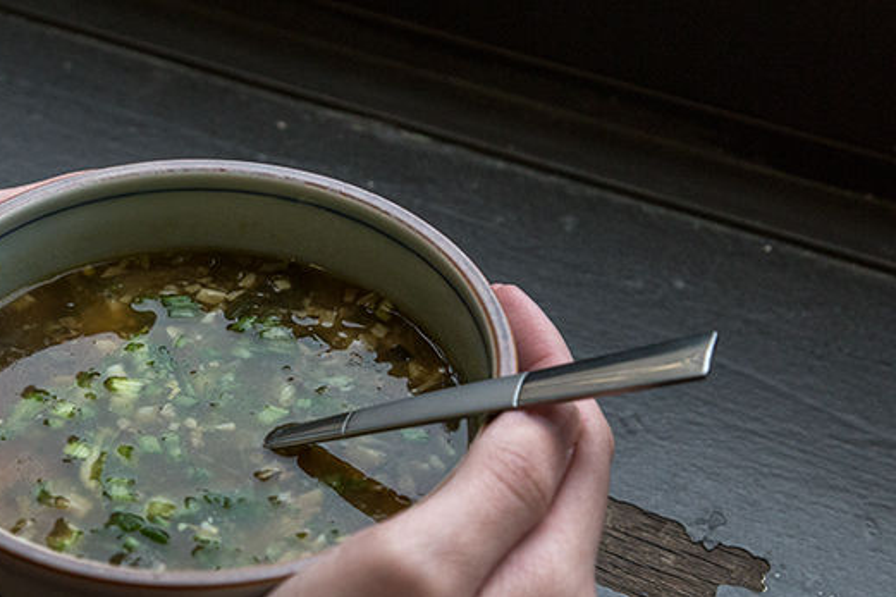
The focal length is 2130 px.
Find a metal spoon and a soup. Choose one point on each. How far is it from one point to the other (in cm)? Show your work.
Metal spoon: pixel (516, 391), depth: about 45.2 cm
Soup: pixel (179, 412), depth: about 49.7 cm
Offset in the image plane: about 7.3 cm
Depth offset = 49.7 - 45.2 = 4.5 cm
Distance = sqrt(offset in the image plane^2 + depth offset^2) = sqrt(7.3^2 + 4.5^2) = 8.6 cm
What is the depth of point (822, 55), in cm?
64.1
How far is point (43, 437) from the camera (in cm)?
49.2
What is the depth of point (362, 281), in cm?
52.1
